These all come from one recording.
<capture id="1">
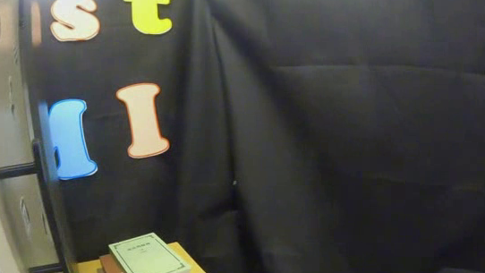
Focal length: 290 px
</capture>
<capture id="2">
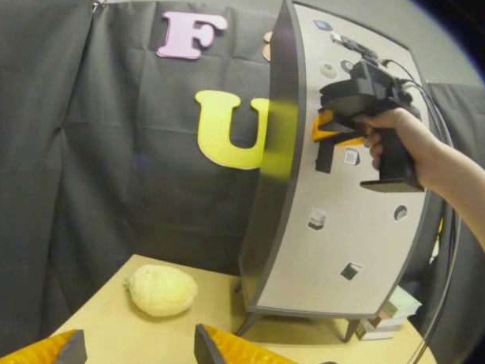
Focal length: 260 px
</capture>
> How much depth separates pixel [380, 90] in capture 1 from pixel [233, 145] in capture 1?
approx. 31.9cm
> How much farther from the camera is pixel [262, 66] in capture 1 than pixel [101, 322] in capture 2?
57.8cm
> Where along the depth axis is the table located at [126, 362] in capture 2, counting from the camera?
approx. 34.3cm
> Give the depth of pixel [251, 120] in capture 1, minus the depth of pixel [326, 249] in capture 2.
55.5cm
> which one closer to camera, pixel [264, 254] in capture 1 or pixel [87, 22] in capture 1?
pixel [87, 22] in capture 1
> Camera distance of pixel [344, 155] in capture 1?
approx. 88.8cm
